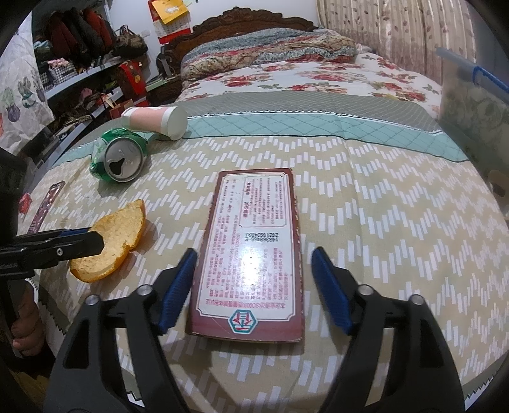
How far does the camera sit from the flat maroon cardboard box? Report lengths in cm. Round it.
It's about 11 cm away.

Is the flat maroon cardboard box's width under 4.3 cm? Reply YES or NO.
NO.

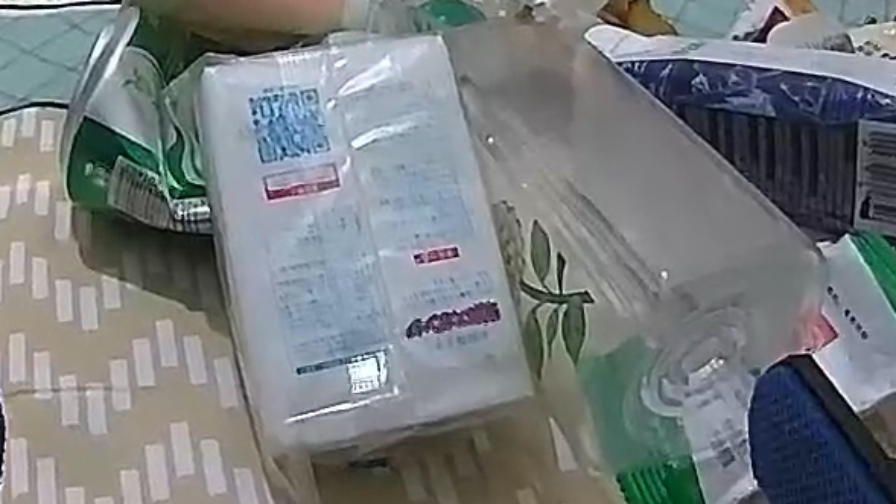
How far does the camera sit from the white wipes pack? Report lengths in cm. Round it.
It's about 21 cm away.

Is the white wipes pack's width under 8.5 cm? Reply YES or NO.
YES.

